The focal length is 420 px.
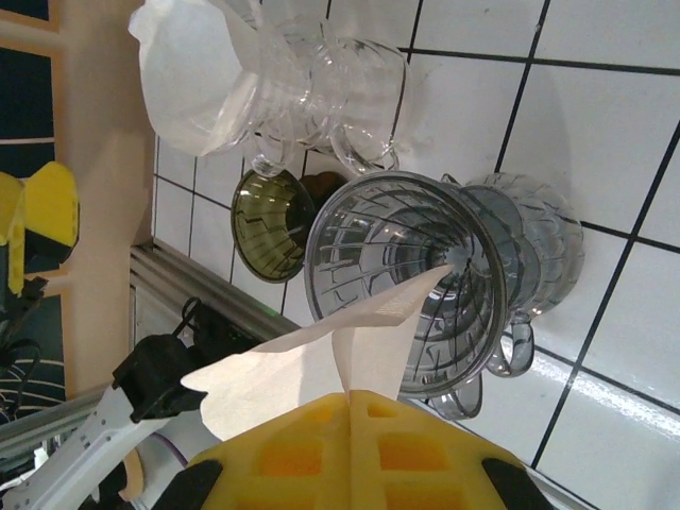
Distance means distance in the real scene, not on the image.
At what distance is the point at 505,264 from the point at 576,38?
0.566ft

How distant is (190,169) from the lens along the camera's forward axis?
577mm

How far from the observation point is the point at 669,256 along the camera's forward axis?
262 mm

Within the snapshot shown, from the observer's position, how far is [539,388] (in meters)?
0.325

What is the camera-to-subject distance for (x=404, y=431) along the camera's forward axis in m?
0.070

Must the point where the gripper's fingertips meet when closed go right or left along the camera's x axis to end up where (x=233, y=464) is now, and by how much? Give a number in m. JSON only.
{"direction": "left", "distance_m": 0.018}

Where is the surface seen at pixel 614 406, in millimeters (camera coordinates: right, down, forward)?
(194, 104, 294)

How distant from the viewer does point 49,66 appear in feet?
1.818

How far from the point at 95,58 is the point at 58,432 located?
1.900 ft

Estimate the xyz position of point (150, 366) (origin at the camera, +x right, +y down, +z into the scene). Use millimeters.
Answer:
(-203, 114, 447)

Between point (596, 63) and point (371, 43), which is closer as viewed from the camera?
point (596, 63)

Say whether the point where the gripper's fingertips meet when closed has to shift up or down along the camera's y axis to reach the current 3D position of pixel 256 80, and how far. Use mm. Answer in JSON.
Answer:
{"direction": "up", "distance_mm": 130}

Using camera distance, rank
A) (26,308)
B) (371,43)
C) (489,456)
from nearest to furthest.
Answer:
(489,456) < (26,308) < (371,43)

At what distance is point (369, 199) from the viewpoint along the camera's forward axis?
0.211 metres

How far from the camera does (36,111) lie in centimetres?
56.0

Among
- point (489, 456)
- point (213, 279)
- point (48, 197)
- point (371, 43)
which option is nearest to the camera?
point (489, 456)

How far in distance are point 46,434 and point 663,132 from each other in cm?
84.8

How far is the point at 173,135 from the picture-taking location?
0.266 m

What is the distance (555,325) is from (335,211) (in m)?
0.203

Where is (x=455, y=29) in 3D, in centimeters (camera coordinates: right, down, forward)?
(9.0, -17.9, 32.5)

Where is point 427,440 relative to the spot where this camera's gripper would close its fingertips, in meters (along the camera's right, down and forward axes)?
(0.013, -0.004, -0.023)

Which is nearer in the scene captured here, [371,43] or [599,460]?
[599,460]

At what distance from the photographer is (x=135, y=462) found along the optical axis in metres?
0.774

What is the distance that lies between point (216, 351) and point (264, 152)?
12.91 inches

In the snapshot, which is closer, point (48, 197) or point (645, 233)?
point (645, 233)

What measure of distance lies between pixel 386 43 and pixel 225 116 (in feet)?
0.667

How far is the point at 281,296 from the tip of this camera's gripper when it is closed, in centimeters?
41.3
